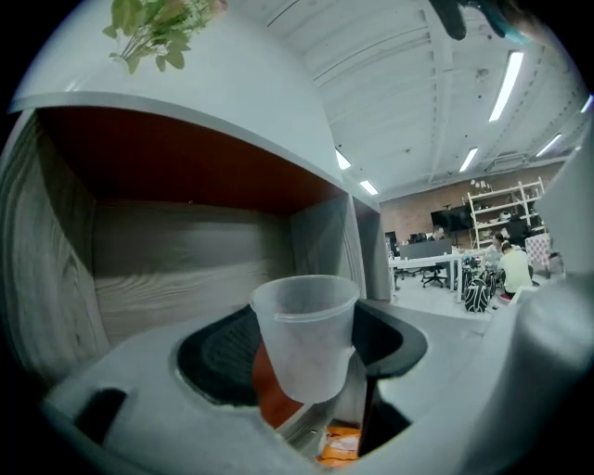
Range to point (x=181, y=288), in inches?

5.1 in.

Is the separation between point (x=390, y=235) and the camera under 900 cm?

Yes.

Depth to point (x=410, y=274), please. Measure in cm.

343.7 cm.

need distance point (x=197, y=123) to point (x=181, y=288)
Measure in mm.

165 mm.

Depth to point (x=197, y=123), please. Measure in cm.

5.9 cm.

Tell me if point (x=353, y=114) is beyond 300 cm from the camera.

No.

